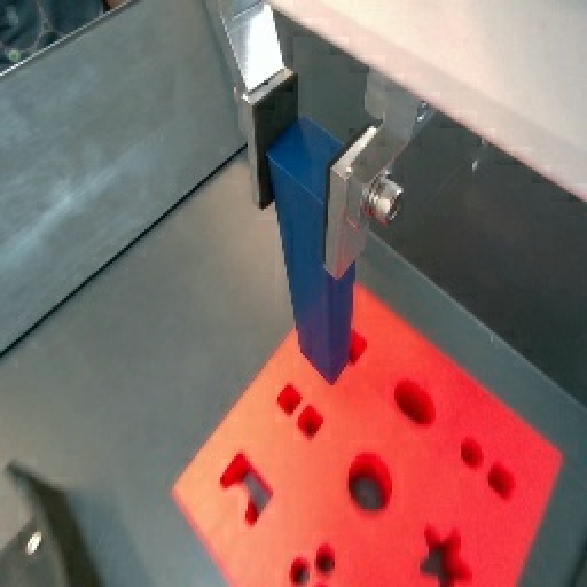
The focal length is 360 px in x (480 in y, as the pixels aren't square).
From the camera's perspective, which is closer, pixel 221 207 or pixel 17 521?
pixel 17 521

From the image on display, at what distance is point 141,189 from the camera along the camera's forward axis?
49.7 cm

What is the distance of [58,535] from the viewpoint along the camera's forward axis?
0.962 ft

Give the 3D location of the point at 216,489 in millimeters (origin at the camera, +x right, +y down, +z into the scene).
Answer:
(-58, 122, 296)

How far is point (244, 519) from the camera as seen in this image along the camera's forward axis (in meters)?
0.284

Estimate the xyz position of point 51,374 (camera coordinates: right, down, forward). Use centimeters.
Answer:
(-27.4, 7.1, 41.3)

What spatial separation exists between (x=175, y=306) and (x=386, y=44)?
1.318 ft

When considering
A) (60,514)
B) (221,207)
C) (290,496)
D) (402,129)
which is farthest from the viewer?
(221,207)

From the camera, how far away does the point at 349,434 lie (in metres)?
0.308

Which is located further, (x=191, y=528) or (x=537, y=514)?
(x=191, y=528)

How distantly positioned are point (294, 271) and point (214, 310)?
0.269 m

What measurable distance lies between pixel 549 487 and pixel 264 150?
298 mm

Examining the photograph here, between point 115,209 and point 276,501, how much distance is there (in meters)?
0.364

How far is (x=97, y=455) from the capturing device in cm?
36.8

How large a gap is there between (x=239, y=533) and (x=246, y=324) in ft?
0.601

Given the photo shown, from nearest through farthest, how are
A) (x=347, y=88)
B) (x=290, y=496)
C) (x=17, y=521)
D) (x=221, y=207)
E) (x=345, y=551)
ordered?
(x=345, y=551) → (x=290, y=496) → (x=17, y=521) → (x=347, y=88) → (x=221, y=207)

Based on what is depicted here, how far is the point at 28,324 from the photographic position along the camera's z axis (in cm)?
44.1

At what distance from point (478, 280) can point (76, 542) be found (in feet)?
1.431

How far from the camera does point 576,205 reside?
0.287 m

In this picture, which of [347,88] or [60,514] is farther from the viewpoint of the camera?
[347,88]

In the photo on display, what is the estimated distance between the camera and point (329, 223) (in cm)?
12.7

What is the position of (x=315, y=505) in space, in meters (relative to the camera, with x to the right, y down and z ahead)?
(0.023, 0.128, 0.285)

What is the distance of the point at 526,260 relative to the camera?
0.334 metres
